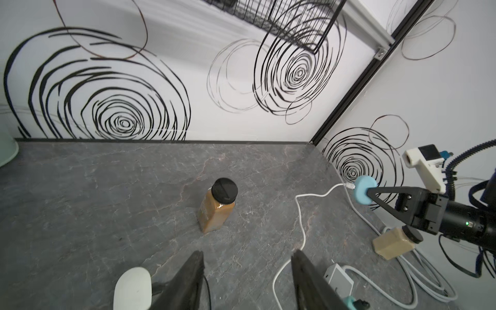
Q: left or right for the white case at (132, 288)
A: left
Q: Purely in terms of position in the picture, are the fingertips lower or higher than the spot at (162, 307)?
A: higher
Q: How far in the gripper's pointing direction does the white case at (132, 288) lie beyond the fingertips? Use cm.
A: 6.3
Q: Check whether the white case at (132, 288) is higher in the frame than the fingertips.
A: no
